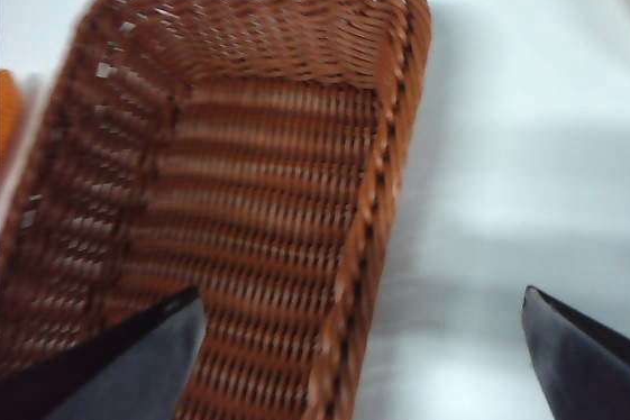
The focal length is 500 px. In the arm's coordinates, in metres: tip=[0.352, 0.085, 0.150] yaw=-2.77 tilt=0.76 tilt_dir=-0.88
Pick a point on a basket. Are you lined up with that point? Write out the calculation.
Basket: pixel (218, 152)
Where the gripper would land if lowered vertically: (438, 350)
Error right in the picture: about -0.121 m
Error up in the picture: about 0.109 m
Picture right, in the arm's axes = (cos(yaw), sin(yaw)) = (cos(-2.77), sin(-2.77)) = (-0.932, -0.363)
Picture up, in the arm's axes = (-sin(yaw), cos(yaw)) = (0.363, -0.932)
Move = error right * picture right + error up * picture up = -0.121 * (-0.932, -0.363) + 0.109 * (0.363, -0.932) = (0.152, -0.058) m
Target = tip + move = (0.352, 0.085) + (0.152, -0.058) = (0.504, 0.027) m
Length of the move = sqrt(0.152^2 + (-0.058)^2) = 0.163 m
Lined up (within 0.02 m)? 0.163 >= 0.02, so no
